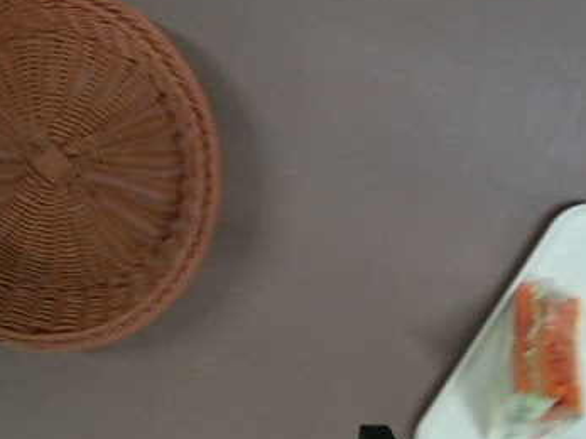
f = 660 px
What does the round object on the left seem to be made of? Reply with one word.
Wicker
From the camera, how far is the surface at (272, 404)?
581 millimetres from the camera.
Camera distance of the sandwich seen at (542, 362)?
Depth: 511 millimetres.
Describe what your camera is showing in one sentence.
An empty round brown woven basket sits at the left of a plain grey surface, and a white tray holding an orange item with some green and white is partly visible at the lower right.
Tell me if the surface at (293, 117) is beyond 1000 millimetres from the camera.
nope
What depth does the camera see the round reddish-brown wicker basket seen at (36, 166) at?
Somewhere near 539 millimetres.
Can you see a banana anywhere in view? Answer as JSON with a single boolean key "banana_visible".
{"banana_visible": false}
